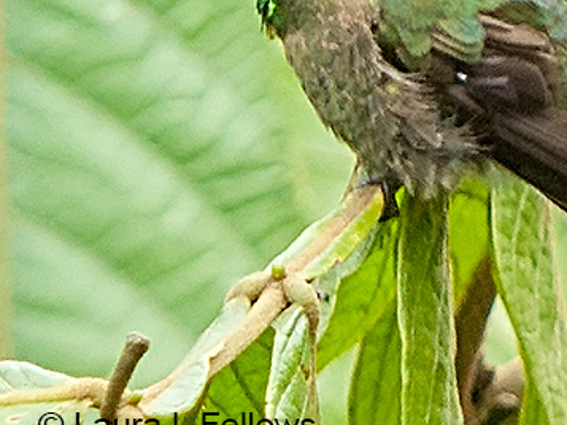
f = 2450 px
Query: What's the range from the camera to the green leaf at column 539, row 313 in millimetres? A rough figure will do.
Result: 289 mm.
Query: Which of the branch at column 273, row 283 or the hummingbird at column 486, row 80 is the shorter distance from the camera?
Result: The branch.
